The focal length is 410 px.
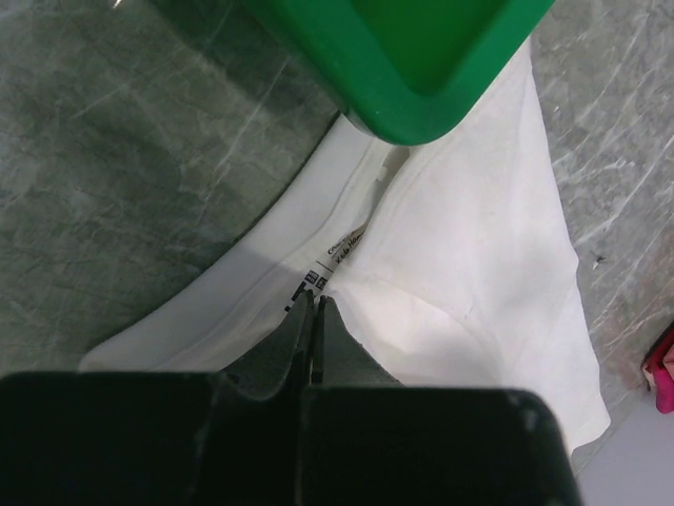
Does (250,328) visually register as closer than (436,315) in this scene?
Yes

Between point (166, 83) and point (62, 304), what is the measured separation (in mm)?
76

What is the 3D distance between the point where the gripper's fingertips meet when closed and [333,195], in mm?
44

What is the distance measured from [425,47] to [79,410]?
99 millimetres

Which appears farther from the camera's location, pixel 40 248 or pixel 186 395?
pixel 40 248

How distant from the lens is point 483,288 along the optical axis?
0.24 metres

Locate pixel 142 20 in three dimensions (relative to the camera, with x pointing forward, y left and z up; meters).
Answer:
(0.106, 0.050, 0.061)

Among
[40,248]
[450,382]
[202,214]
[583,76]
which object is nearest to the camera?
[40,248]

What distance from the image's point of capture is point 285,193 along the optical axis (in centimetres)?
15.2

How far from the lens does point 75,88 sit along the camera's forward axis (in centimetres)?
10.5

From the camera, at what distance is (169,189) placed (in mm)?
130

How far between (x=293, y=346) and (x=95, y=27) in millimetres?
93

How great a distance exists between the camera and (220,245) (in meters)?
0.15

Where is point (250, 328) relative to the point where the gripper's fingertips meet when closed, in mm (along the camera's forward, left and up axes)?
(23, 30, -13)

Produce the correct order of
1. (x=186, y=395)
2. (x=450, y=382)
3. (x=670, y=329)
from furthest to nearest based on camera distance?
(x=670, y=329) → (x=450, y=382) → (x=186, y=395)

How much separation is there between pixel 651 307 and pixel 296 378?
567mm

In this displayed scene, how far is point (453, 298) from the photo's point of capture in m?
0.23

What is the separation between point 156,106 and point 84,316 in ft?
0.24

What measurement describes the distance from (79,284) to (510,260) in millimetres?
220

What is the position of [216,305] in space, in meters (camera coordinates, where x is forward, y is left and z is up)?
(0.160, 0.046, -0.019)

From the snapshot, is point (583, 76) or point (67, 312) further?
point (583, 76)

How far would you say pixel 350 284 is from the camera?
0.618 feet

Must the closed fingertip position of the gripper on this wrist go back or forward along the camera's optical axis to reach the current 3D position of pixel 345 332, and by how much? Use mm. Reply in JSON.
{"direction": "back", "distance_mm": 42}

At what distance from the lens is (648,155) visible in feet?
0.98

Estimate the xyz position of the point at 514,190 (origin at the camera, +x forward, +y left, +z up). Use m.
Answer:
(0.220, -0.096, 0.035)

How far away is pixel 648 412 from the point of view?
2.489 ft

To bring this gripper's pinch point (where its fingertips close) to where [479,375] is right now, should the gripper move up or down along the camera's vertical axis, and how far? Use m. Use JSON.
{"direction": "down", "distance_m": 0.067}
